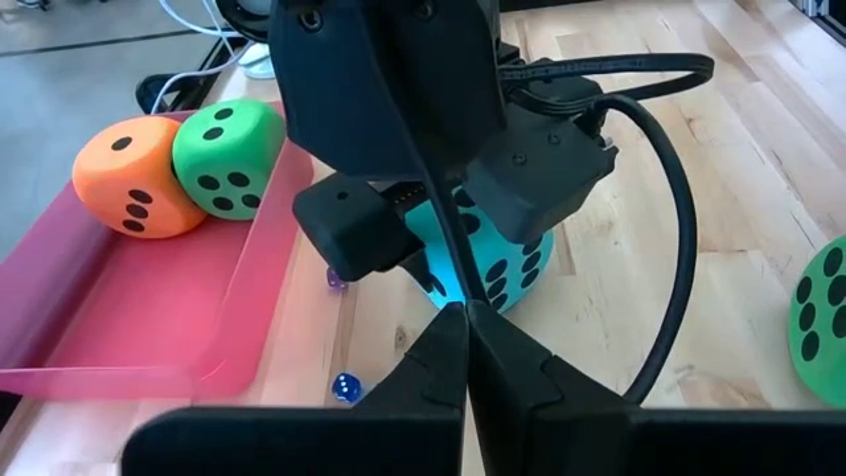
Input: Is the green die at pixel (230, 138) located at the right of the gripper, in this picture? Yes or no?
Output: No
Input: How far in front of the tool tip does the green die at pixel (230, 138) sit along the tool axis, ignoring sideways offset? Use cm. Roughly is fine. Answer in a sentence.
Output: The approach depth from the fingertips to the green die at pixel (230, 138) is about 25 cm.
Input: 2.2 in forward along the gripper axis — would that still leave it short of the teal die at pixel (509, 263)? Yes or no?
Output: Yes
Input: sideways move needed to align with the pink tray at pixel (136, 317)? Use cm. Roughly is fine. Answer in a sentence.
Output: The horizontal offset in the image from the tool tip to the pink tray at pixel (136, 317) is 24 cm to the left.
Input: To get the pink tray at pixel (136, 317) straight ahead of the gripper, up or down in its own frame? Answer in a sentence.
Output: To aim directly at the pink tray at pixel (136, 317), the end effector must shift, in its own frame, down.
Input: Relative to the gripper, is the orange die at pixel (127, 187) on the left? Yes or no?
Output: Yes
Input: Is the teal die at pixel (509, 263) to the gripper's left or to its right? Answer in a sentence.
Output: Compared with the jaws, the teal die at pixel (509, 263) is off to the right.
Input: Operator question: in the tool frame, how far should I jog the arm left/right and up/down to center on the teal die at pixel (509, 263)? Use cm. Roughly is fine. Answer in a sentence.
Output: The sideways and vertical offset from the gripper's axis to the teal die at pixel (509, 263) is 4 cm to the right and 4 cm down.
